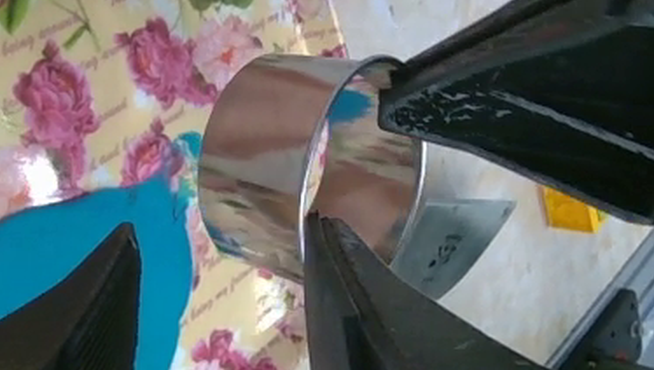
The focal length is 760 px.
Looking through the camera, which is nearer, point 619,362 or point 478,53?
point 478,53

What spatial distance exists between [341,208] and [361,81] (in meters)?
0.05

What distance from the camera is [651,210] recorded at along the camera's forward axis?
0.674 ft

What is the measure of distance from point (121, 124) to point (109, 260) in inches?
7.13

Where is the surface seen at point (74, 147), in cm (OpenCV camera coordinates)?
(-9.5, -1.4, 27.3)

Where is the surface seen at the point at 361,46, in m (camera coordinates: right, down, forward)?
(0.017, -0.073, 0.395)

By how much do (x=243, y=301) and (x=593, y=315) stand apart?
15.26 inches

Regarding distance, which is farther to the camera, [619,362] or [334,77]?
[619,362]

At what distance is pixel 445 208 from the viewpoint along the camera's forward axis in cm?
40.9

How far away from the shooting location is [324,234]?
13.6cm

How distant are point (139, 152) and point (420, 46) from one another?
0.20 metres

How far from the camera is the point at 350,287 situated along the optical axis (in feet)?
0.36

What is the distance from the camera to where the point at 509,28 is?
20.3 centimetres

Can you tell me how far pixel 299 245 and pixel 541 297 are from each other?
0.41m

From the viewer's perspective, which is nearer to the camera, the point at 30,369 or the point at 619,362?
the point at 30,369

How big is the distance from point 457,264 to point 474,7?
0.15 meters

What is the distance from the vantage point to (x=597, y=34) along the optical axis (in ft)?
0.59

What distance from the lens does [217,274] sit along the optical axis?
13.12 inches

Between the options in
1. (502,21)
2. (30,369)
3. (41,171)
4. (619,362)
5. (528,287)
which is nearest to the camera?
(30,369)

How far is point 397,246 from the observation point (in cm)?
25.2

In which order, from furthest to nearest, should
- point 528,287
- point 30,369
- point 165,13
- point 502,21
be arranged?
point 528,287, point 165,13, point 502,21, point 30,369

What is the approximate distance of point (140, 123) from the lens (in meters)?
0.29

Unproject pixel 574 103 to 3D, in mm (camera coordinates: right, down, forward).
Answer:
(63, -21, 203)
